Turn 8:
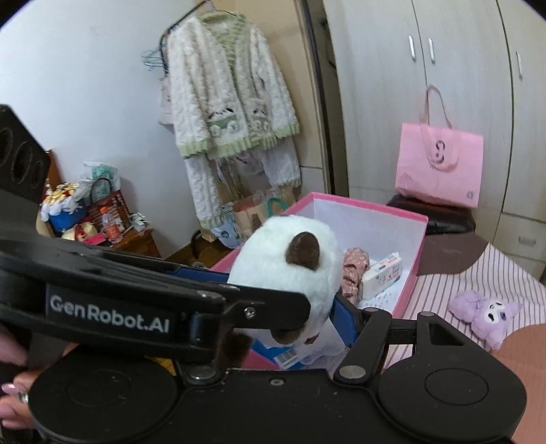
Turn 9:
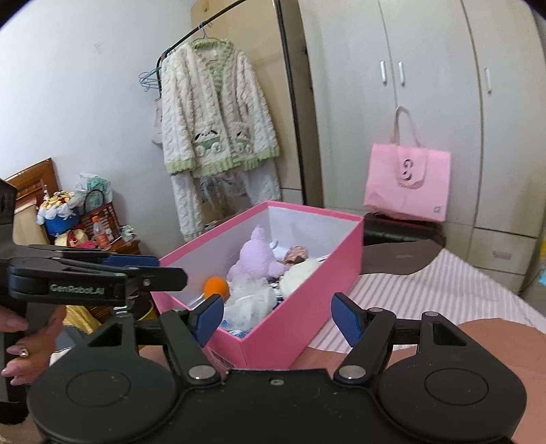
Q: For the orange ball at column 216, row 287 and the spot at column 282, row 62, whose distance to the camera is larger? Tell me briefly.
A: Farther: the spot at column 282, row 62
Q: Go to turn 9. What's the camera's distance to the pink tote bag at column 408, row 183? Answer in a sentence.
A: It's roughly 0.805 meters from the lens.
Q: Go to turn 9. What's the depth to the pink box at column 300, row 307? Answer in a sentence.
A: Its depth is about 0.274 meters.
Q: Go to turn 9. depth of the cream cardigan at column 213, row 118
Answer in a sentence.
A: It's roughly 0.977 meters from the lens.
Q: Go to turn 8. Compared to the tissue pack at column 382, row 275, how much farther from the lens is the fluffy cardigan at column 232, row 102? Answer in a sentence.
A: The fluffy cardigan at column 232, row 102 is 0.541 meters farther back.
